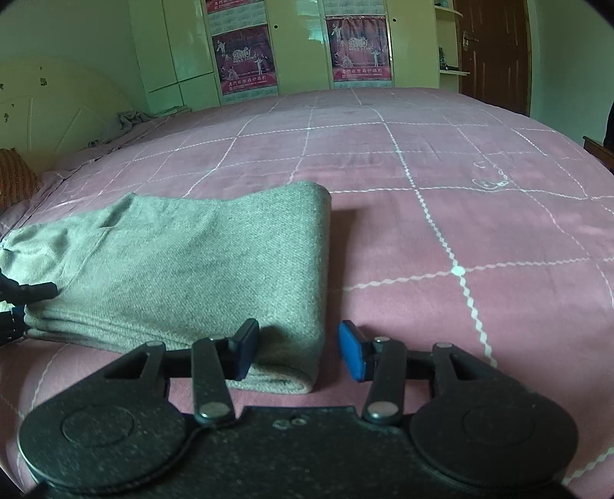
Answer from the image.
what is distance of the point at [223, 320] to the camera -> 6.0 in
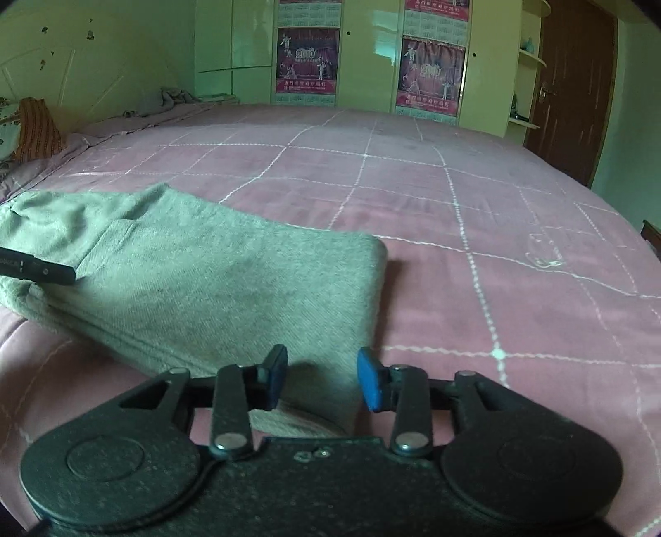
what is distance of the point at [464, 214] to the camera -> 14.8 in
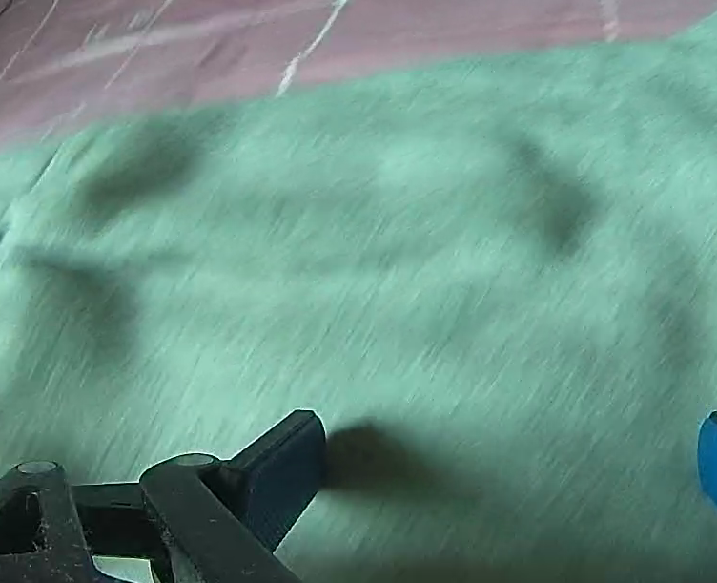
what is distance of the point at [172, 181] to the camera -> 9.6 in
